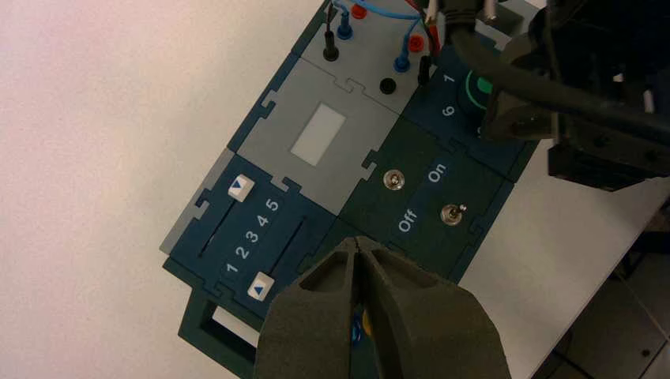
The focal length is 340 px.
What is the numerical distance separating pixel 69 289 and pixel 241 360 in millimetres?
230

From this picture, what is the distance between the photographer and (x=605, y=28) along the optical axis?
150 mm

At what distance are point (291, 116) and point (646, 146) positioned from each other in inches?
8.79

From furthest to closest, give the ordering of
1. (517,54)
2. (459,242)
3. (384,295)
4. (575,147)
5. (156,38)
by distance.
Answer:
(156,38)
(459,242)
(517,54)
(575,147)
(384,295)

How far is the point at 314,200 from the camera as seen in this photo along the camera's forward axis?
0.907ft

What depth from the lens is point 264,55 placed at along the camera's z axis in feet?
1.247

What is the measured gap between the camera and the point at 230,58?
380 millimetres

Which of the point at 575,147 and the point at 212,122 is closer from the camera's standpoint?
the point at 575,147

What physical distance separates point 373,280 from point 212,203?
20.5 centimetres

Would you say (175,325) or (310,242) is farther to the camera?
(175,325)

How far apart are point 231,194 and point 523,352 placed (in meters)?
0.325

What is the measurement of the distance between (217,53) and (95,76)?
0.458 ft

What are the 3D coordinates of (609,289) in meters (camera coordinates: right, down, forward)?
(0.415, 0.147, 0.511)

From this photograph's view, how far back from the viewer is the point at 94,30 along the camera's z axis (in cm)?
38.7

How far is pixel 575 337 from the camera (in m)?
0.471

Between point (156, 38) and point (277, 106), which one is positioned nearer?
point (277, 106)

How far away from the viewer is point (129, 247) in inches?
14.23

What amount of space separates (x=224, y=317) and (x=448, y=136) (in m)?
0.263

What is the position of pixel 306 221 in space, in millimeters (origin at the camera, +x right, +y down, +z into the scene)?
(-22, 23, 275)

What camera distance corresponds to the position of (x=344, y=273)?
0.328ft

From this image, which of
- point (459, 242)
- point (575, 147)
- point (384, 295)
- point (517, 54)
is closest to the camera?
point (384, 295)

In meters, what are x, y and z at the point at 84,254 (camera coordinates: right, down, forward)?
(-0.266, 0.066, 0.361)

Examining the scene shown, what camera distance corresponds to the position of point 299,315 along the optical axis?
77 mm
